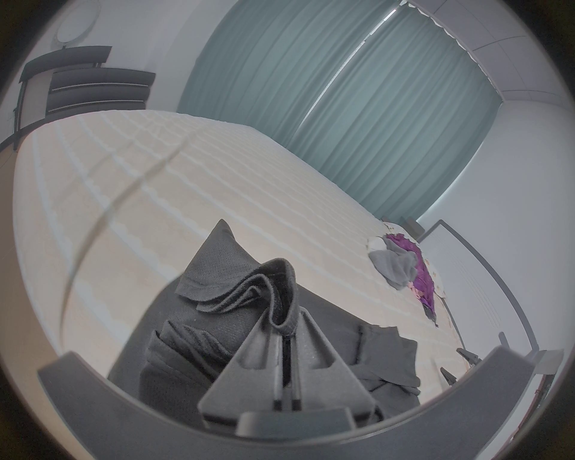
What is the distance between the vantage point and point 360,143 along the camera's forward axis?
1.30m

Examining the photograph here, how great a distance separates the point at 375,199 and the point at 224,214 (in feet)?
5.56

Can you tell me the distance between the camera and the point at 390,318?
0.989 feet

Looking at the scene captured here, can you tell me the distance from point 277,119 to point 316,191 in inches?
46.07

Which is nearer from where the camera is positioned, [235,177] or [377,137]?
[235,177]

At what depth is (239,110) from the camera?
137.7 centimetres

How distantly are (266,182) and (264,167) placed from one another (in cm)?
13.5

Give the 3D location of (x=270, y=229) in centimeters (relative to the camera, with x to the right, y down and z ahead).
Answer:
(-3.2, -0.1, 29.8)

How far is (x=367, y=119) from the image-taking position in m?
1.17

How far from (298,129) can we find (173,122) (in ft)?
4.08

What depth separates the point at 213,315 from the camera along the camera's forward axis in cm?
11.6

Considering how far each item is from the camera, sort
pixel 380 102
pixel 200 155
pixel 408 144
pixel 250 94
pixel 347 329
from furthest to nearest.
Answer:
pixel 250 94
pixel 408 144
pixel 380 102
pixel 200 155
pixel 347 329

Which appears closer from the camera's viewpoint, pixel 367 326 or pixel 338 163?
pixel 367 326

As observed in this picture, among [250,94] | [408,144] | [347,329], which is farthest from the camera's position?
[250,94]

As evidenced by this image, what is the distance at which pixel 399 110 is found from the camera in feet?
3.36

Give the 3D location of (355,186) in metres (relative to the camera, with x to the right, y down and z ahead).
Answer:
(0.720, -0.461, 1.517)

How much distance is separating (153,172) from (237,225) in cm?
18.5

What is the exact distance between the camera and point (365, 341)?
197mm

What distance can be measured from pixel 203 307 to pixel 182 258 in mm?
76

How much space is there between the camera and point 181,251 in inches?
6.56

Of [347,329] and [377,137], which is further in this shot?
[377,137]

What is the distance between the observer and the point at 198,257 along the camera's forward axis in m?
0.16

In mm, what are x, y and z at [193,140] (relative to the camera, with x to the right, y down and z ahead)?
(-282, -271, 387)
